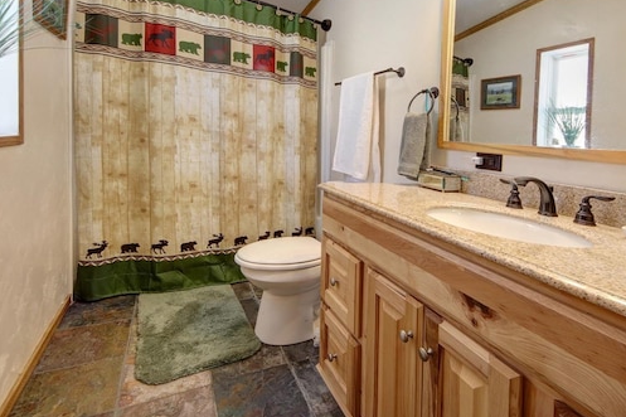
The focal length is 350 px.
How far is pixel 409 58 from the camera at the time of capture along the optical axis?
1649 millimetres

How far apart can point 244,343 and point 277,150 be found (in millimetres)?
1352

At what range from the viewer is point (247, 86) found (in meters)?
2.44

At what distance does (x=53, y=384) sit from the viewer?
60.4 inches

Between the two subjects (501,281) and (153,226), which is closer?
(501,281)

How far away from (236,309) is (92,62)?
1.66 m

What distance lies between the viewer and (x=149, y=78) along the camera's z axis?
219cm

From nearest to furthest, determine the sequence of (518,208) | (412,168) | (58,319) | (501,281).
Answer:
1. (501,281)
2. (518,208)
3. (412,168)
4. (58,319)

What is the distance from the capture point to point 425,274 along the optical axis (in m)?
0.82

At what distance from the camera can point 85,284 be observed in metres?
2.22

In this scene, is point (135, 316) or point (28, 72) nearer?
point (28, 72)

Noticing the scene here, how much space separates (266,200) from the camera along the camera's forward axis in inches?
103

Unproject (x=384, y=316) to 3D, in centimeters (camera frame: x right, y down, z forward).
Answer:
(21, 30, 100)

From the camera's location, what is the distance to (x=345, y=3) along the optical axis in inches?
88.7

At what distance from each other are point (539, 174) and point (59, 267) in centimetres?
230

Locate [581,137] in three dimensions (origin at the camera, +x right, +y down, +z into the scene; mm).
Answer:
(780, -205, 957)

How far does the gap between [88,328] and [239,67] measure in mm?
1789

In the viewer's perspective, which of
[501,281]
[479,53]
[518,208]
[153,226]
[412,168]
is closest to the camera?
[501,281]

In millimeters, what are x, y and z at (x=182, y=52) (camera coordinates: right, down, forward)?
(-828, -1000, 2238)

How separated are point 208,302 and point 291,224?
0.81m

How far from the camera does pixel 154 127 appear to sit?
223cm

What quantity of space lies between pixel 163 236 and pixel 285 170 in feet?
3.08

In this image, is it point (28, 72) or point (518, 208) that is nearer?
point (518, 208)
